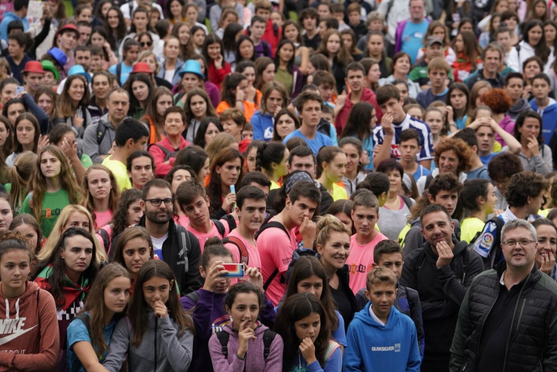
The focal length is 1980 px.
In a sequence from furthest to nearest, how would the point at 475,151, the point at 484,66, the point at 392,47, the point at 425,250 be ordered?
the point at 392,47
the point at 484,66
the point at 475,151
the point at 425,250

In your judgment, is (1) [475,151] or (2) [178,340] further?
(1) [475,151]

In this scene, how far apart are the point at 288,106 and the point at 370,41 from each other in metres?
7.36

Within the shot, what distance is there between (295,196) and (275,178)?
4.32m

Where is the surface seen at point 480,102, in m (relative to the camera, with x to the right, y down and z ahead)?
(2.82, -1.16, 27.63)

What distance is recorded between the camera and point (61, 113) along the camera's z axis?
25410mm

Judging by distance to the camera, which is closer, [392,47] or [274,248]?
[274,248]

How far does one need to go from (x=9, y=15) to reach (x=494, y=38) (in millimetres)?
8653

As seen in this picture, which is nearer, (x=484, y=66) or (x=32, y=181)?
(x=32, y=181)

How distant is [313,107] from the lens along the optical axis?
22.7 m

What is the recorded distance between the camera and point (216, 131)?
75.8 ft

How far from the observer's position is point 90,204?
60.4 feet

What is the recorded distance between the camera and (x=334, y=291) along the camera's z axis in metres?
15.5

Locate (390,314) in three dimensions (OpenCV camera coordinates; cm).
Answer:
(84, 96, 1487)

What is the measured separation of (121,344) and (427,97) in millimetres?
16516

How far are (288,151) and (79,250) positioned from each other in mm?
6625

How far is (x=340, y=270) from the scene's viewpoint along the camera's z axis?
15626 mm

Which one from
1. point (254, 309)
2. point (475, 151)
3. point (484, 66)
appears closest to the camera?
point (254, 309)

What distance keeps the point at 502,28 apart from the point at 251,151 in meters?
13.8

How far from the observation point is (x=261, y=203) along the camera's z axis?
16202mm

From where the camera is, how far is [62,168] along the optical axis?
18.9 meters

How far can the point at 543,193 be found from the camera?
18231 millimetres

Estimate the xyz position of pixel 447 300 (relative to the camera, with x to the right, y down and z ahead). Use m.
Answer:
(1.37, 0.92, 16.05)
